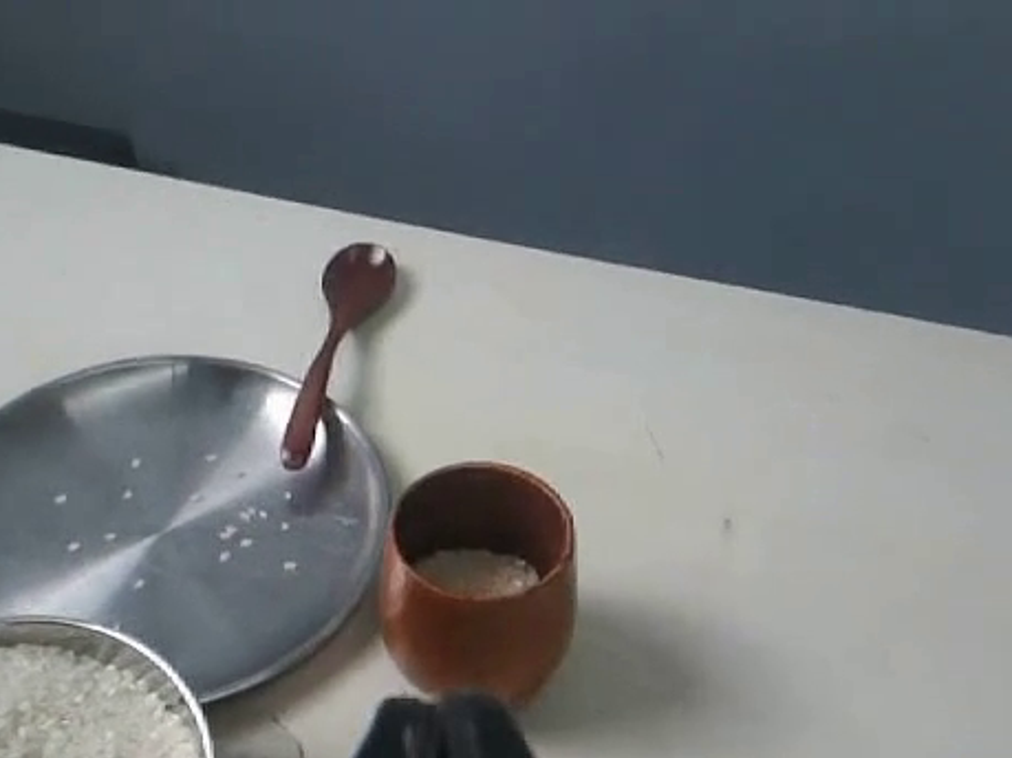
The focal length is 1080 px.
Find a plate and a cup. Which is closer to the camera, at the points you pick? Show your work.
Plate: pixel (16, 532), depth ≈ 46.9 cm
Cup: pixel (477, 615), depth ≈ 36.1 cm
Comparison: 36.1 < 46.9
Closer: cup
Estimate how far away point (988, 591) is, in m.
0.465
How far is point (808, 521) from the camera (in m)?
0.491
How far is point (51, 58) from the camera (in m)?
0.989
